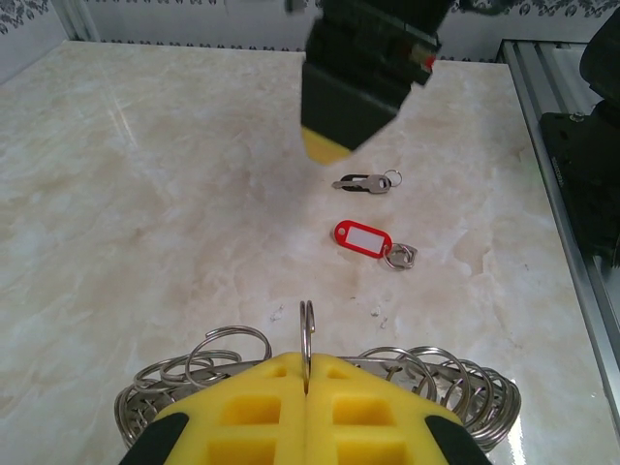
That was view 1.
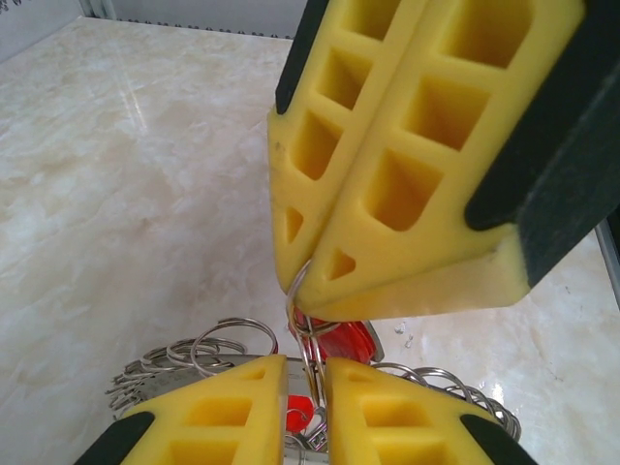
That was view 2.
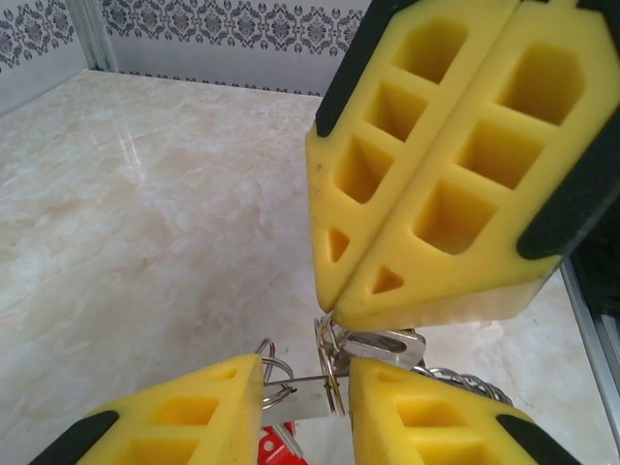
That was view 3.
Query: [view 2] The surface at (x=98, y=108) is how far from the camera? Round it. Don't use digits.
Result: Forty-three centimetres
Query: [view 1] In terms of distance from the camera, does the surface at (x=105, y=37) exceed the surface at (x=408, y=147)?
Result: Yes
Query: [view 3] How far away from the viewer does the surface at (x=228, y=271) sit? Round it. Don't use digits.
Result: Thirty-three centimetres
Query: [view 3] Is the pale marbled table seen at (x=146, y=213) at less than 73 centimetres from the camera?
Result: Yes
